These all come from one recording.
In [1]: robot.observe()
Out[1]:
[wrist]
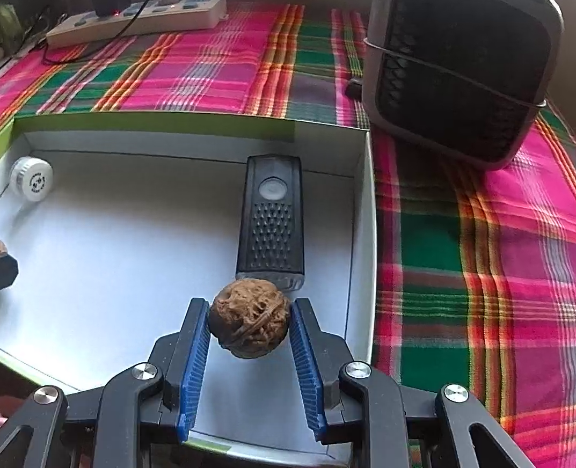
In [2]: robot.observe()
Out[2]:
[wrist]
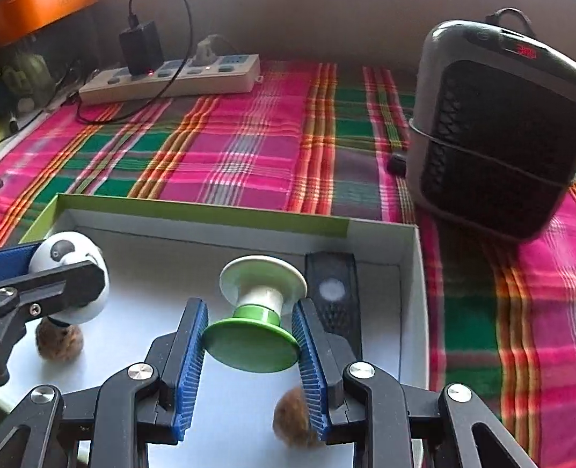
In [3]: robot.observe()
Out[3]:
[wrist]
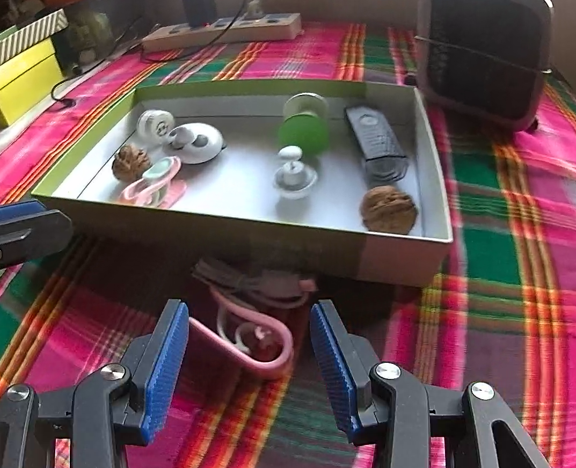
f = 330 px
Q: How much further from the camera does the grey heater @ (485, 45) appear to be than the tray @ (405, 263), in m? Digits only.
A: 0.053
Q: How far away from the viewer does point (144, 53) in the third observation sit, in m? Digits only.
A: 0.446
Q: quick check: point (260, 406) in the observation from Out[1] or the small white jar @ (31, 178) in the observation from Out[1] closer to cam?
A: point (260, 406) in the observation from Out[1]
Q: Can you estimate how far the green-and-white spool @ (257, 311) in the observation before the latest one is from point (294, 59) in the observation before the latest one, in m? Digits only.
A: 0.436
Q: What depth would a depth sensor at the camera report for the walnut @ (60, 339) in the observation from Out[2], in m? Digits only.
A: 0.134
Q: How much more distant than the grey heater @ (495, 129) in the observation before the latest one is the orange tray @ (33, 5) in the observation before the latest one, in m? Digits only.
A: 0.131
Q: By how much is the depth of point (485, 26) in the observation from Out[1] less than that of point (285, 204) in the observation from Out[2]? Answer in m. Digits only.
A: 0.106
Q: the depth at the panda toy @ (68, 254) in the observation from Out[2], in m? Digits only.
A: 0.125
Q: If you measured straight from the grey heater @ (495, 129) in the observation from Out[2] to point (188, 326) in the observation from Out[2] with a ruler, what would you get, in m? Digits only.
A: 0.178
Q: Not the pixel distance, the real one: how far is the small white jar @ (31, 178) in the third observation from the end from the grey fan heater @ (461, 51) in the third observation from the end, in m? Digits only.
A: 0.256
